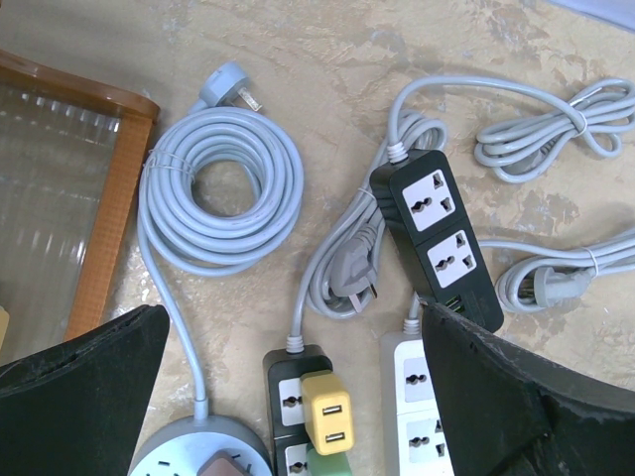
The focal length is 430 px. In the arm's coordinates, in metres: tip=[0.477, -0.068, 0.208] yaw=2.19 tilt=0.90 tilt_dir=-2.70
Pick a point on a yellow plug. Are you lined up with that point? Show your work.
Yellow plug: at (327, 407)
Where the gripper would land, going straight down: (252, 285)
Error right in the image ≈ 0.043 m
Error up in the image ≈ -0.072 m
Image right, in the arm's axes = (cos(yaw), sin(yaw)) = (cos(2.19), sin(2.19)) = (-0.580, 0.814)
Image up, in the arm's axes = (-sin(yaw), cos(yaw)) = (-0.814, -0.580)
Move = error right · image right + error up · image up = 0.043 · (-0.580, 0.814) + (-0.072) · (-0.814, -0.580) = (0.034, 0.077) m
Target = tip + move = (0.477, -0.068) + (0.034, 0.077) = (0.511, 0.009) m
Length of the move = √(0.034² + 0.077²) = 0.084 m
Lined up (within 0.02 m)? 0.084 ≥ 0.02, so no
